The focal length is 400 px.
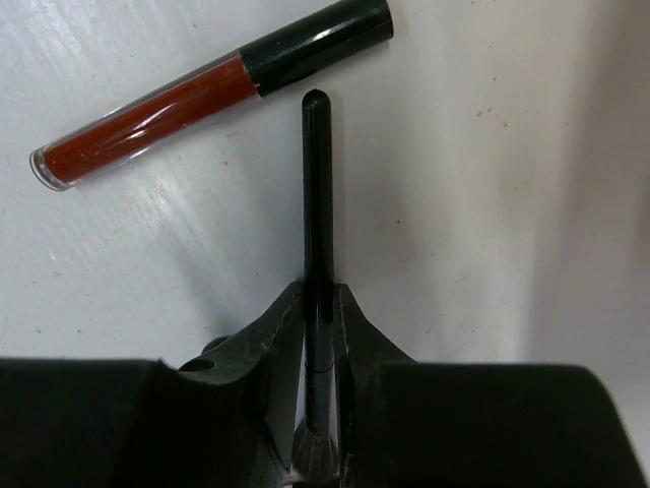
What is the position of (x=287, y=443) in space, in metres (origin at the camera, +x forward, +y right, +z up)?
(0.101, -0.012, -0.052)

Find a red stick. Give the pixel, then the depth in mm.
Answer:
(203, 97), 105 mm

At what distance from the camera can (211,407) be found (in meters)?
0.047

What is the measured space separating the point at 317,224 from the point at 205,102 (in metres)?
0.049

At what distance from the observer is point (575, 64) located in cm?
11.7

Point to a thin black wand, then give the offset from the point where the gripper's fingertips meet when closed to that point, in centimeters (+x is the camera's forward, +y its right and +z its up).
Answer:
[317,203], offset (-2.2, 0.1, 3.1)

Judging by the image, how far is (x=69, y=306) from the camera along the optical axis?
0.471 ft

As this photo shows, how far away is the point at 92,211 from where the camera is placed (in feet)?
0.415

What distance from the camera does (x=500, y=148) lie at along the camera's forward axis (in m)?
0.129

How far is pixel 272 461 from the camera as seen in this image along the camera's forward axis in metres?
0.077

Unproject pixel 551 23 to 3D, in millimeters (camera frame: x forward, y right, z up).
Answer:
(111, 62, 61)

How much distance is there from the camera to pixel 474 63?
11.5 cm

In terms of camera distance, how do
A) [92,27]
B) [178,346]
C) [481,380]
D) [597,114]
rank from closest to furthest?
1. [481,380]
2. [92,27]
3. [597,114]
4. [178,346]

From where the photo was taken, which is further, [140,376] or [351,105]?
[351,105]

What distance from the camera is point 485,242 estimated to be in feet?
0.479

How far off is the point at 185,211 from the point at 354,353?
0.078 metres

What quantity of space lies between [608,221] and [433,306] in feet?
0.236

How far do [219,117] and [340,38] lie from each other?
0.041 meters
